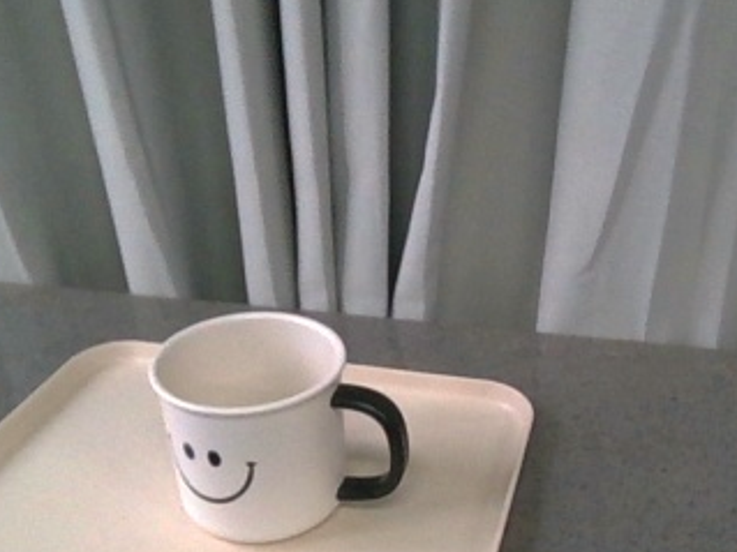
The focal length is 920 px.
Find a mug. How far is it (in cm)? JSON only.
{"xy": [271, 479], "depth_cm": 44.0}
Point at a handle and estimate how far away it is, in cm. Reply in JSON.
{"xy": [352, 398], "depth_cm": 44.6}
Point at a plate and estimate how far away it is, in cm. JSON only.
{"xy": [61, 506], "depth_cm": 49.5}
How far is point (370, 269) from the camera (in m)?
0.663
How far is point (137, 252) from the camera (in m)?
0.701
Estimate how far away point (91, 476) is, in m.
0.517
